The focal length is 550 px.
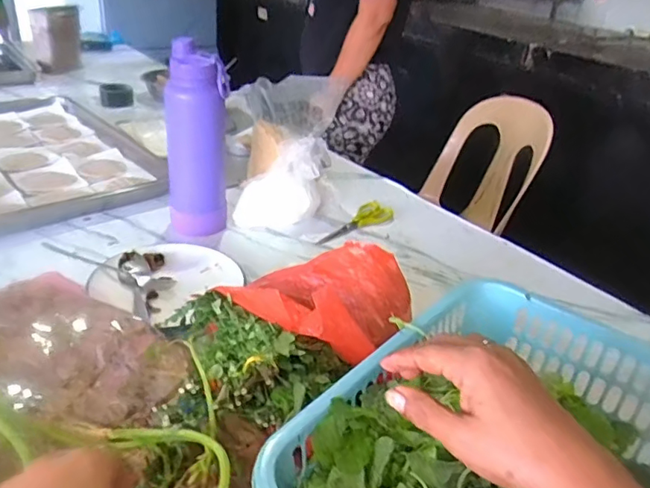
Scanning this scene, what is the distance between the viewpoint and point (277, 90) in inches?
38.27

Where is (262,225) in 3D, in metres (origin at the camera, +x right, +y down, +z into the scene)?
(-0.115, -0.033, 1.004)

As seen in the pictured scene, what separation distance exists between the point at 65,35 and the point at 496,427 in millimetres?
1951

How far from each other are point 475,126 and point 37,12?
142.6 centimetres

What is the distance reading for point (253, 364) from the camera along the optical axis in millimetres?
474

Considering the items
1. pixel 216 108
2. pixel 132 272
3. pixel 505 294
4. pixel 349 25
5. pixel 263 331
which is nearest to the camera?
pixel 263 331

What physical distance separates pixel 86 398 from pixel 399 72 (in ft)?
6.345

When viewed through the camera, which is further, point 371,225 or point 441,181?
point 441,181

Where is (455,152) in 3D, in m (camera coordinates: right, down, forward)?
(0.424, -0.296, 1.787)

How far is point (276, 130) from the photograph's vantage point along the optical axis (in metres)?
1.015

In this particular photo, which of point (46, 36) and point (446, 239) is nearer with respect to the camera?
point (446, 239)

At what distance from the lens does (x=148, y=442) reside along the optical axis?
44.8 centimetres

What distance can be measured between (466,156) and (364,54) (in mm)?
532

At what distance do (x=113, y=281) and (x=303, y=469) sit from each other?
17.58 inches

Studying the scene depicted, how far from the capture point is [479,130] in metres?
1.715

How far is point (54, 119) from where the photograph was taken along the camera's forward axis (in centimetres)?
135.0

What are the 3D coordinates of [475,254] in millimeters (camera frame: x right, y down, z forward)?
(282, 20, 1036)

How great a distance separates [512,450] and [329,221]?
0.764 meters

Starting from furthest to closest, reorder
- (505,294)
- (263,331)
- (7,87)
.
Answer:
1. (7,87)
2. (505,294)
3. (263,331)

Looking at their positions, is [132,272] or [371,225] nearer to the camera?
[132,272]

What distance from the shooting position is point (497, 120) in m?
1.660

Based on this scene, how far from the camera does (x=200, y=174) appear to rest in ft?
2.946

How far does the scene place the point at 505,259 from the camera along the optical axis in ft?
3.244
